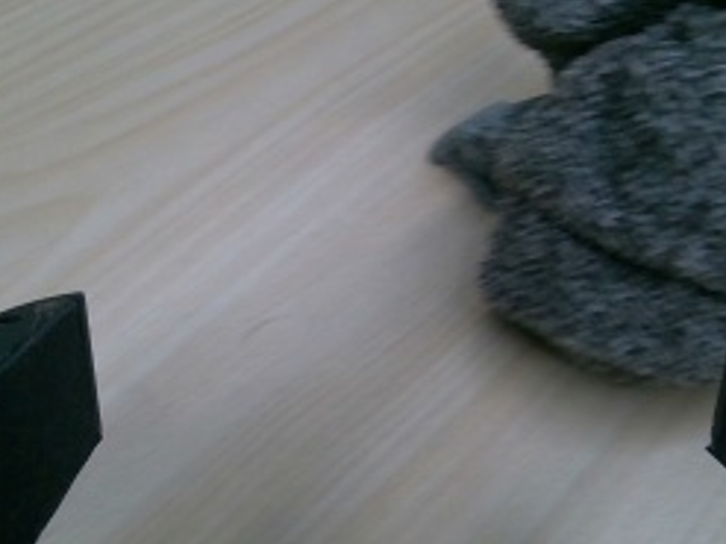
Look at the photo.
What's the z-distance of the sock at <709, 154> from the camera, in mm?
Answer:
121 mm
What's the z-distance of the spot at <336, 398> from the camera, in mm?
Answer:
142 mm
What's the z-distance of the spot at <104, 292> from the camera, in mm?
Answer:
152 mm
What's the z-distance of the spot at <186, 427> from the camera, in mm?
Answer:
136 mm
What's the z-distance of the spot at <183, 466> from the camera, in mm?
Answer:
132 mm
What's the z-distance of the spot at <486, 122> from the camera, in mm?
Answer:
174 mm
